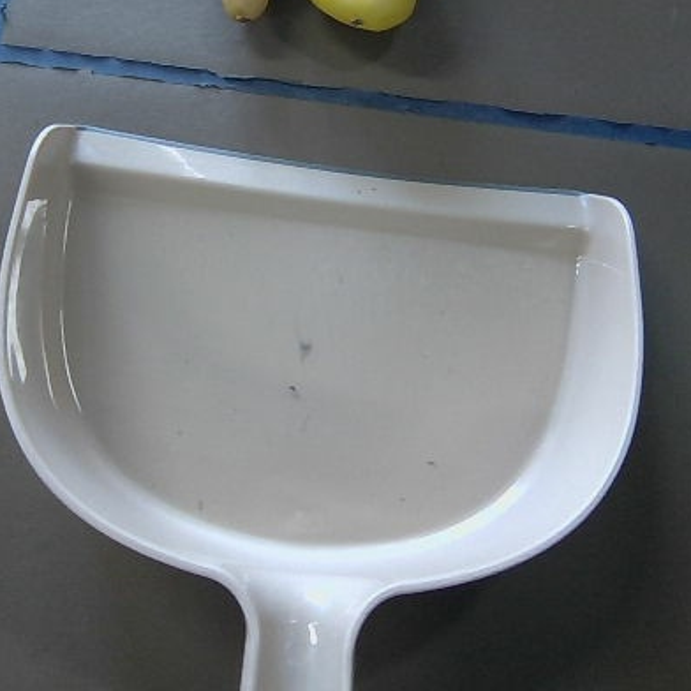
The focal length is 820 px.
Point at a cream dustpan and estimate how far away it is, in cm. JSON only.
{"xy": [332, 392], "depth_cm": 31.2}
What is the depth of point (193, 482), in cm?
29.6
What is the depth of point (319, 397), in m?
0.311
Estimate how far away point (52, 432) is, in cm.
28.8
